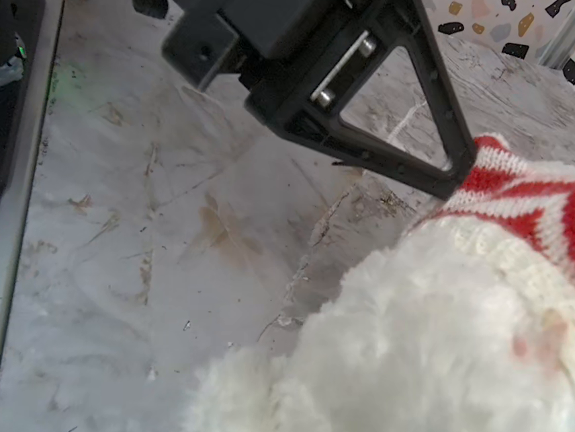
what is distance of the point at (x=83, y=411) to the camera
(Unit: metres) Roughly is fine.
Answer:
about 0.25 m
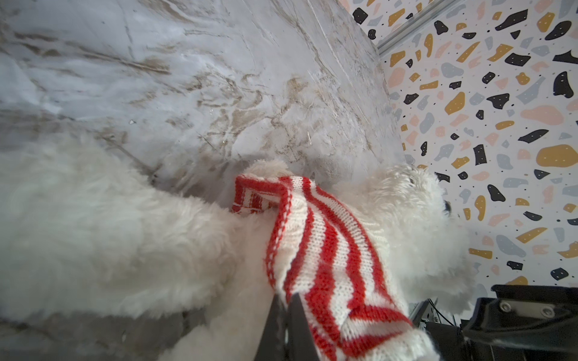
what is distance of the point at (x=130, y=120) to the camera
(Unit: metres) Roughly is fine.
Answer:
about 0.14 m
